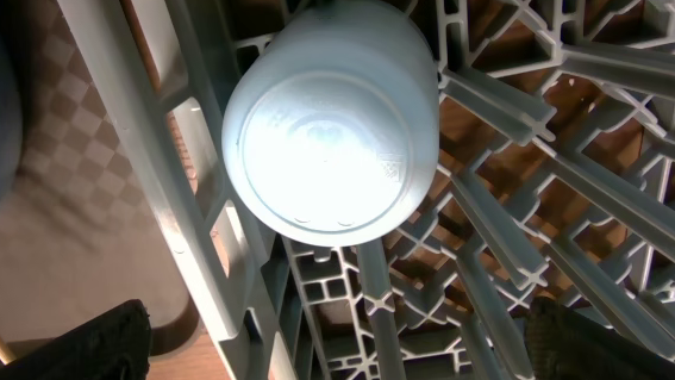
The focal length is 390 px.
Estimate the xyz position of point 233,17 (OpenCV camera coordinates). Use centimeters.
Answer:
(-4.7, -7.8, 17.3)

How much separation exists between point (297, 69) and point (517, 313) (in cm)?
22.4

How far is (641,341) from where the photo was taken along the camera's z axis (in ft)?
0.514

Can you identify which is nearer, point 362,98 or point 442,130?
point 362,98

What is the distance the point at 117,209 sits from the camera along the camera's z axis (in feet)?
0.708

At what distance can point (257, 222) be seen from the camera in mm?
163

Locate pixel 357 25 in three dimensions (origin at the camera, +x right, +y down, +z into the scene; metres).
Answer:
(0.005, -0.042, 0.100)

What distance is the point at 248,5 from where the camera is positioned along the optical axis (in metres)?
0.172

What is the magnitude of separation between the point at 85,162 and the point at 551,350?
22.3 centimetres

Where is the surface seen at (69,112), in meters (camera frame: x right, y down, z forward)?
(-0.136, -0.039, 0.191)

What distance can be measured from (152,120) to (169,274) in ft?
0.540

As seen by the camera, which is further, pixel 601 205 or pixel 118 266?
pixel 118 266

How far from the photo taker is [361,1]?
0.149 metres

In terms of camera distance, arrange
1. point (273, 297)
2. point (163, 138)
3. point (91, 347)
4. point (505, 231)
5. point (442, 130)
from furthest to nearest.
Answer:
point (442, 130), point (273, 297), point (505, 231), point (163, 138), point (91, 347)

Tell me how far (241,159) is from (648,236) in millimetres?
144

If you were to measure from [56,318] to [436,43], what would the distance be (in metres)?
0.287

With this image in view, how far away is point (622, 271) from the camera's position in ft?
0.716

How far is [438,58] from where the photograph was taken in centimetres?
17.2

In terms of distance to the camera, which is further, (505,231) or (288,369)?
(288,369)

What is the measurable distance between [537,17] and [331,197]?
0.125 m

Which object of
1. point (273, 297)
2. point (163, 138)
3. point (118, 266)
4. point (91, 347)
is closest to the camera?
point (91, 347)

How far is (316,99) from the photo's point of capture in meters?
0.089

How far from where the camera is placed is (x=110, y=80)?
9.2 centimetres
